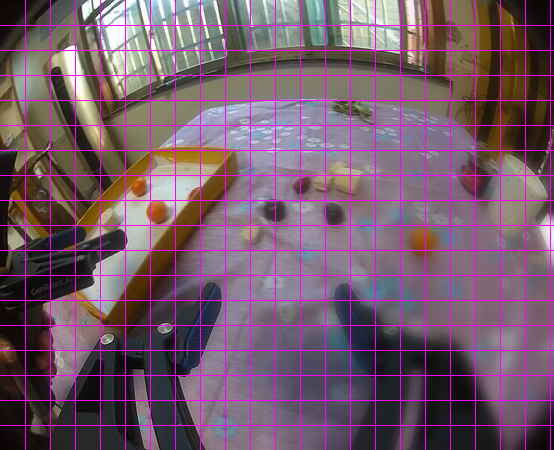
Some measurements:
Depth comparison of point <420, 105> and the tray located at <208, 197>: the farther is point <420, 105>.
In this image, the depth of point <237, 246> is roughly 246 millimetres.
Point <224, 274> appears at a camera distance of 221 millimetres.
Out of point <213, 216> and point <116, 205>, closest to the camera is point <213, 216>.
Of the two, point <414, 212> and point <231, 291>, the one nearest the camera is point <231, 291>.
